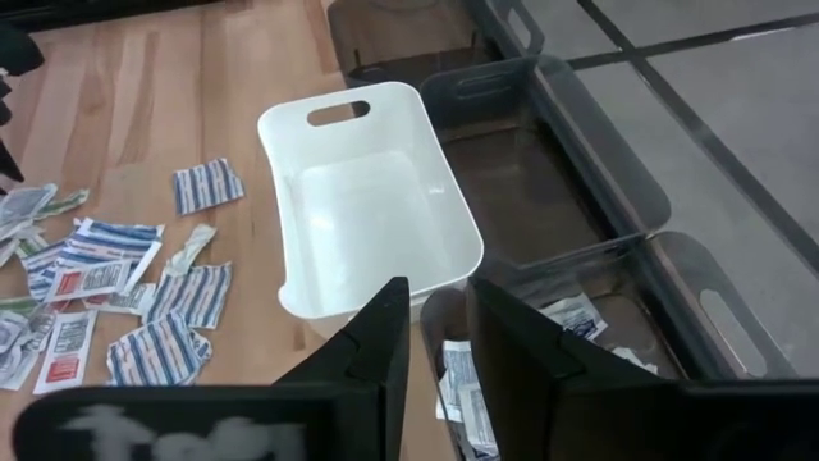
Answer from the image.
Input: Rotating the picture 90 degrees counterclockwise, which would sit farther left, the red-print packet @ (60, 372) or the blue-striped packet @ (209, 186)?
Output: the blue-striped packet
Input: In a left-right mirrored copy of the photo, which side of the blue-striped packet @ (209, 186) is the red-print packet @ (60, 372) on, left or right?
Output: right
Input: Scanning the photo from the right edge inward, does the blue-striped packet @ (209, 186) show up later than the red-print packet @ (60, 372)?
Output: no
